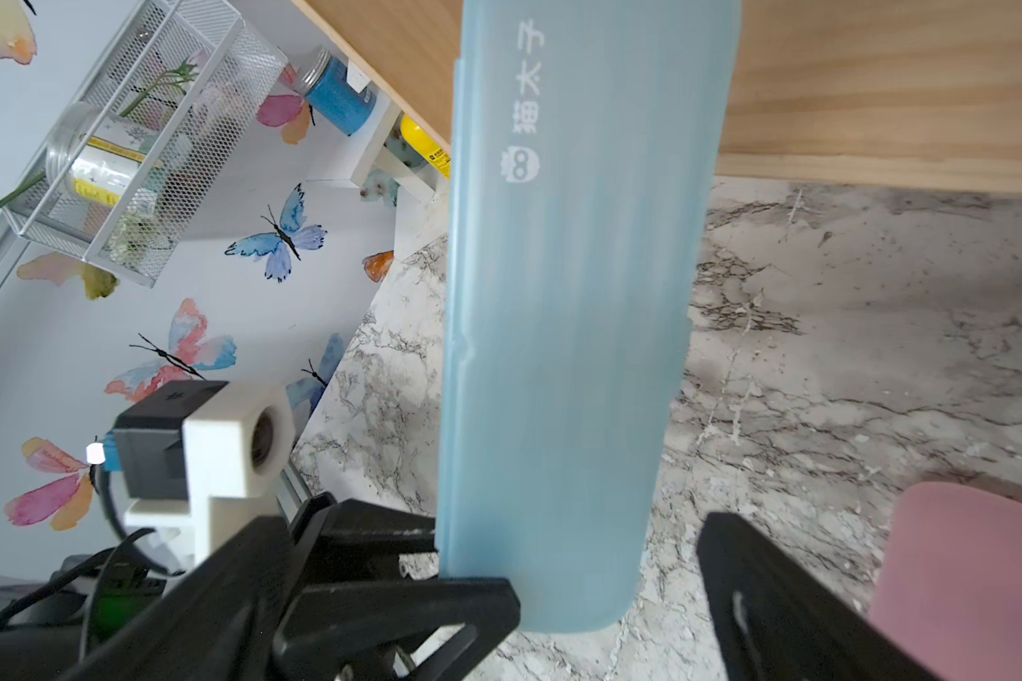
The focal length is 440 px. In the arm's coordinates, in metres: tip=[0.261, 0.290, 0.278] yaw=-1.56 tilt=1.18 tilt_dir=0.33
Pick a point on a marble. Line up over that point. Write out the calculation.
Marble: at (900, 349)
Where the gripper would land: (758, 599)
Gap right in the picture ≈ 0.120 m
Gap up in the picture ≈ 0.123 m
Picture right, in the arm's axes = (cos(yaw), sin(yaw)) = (cos(-1.56), sin(-1.56)) = (0.011, -1.000)
Picture up, in the arm's axes = (-sin(yaw), cos(yaw)) = (1.000, 0.011)
Move = gap right × picture right + gap up × picture up = 0.120 × (0.011, -1.000) + 0.123 × (1.000, 0.011) = (0.124, -0.119) m
Goal = tip + move = (0.261, 0.290) + (0.124, -0.119) = (0.385, 0.171) m
Distance to move = √(0.124² + (-0.119)²) = 0.172 m
Lined up to begin with (within 0.02 m)? 0.172 ≥ 0.02, so no
